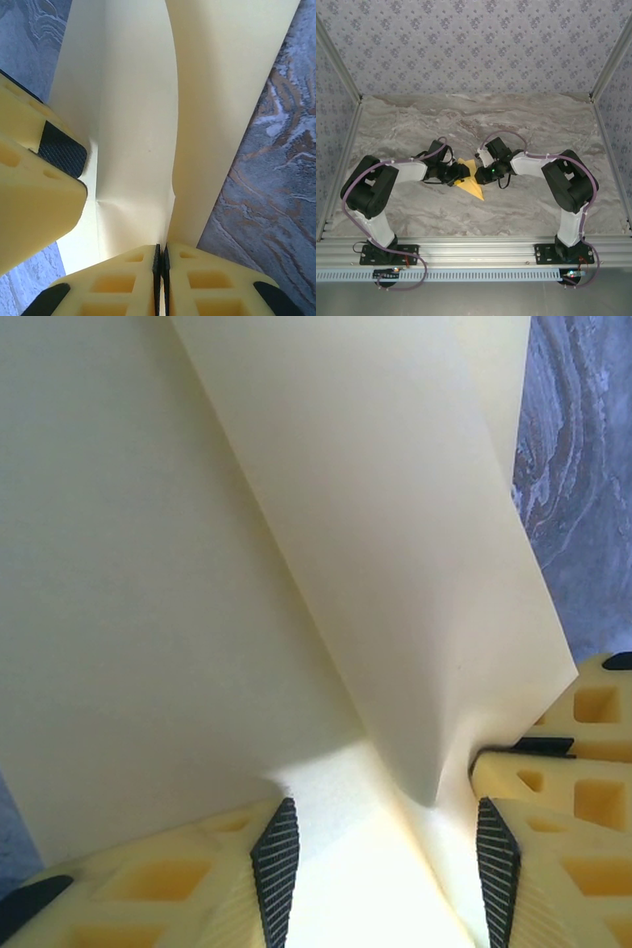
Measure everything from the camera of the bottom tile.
1. How much do the fingers need to go left or right to get in line with the sheet @ (148, 578), in inches? Roughly is fine. Leave out the unit. Positive means right.
-1
2. Robot, how far up or down in your own frame do you need to shift to line up with the sheet @ (148, 578), in inches? Roughly is fine. Leave out the unit. Use signs: + is up.
2
